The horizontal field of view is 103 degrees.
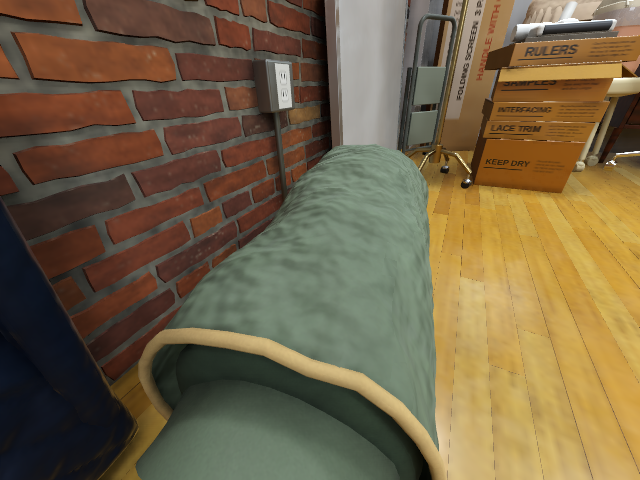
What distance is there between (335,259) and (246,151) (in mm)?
482

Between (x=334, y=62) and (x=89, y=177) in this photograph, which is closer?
(x=89, y=177)

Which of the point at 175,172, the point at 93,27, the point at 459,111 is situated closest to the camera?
the point at 93,27

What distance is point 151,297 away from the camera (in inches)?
19.59

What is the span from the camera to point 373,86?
104.8 centimetres

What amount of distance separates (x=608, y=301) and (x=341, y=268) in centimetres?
75.5

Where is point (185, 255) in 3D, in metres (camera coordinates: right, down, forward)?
(-0.287, 0.033, 0.541)

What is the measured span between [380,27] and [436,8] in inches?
51.96

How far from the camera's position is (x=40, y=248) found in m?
0.339

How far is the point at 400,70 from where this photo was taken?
1.386 m

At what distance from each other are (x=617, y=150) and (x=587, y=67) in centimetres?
133.1

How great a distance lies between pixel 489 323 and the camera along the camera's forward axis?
0.558 m

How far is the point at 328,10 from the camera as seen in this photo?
0.684 metres

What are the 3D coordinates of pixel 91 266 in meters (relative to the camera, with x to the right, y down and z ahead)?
(-0.356, 0.041, 0.395)

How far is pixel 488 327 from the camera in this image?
0.549 meters

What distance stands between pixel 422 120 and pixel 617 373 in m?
1.588

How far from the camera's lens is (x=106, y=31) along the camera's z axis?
13.86 inches

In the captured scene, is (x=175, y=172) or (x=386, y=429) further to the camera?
(x=175, y=172)

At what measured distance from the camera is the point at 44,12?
11.76 inches

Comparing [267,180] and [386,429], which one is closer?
[386,429]

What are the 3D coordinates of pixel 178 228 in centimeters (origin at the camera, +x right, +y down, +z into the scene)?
(-28.7, -2.3, 51.4)

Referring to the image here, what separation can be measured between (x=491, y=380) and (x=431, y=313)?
0.259m

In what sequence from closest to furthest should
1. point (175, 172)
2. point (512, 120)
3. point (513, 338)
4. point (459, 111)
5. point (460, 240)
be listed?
point (175, 172)
point (513, 338)
point (460, 240)
point (512, 120)
point (459, 111)
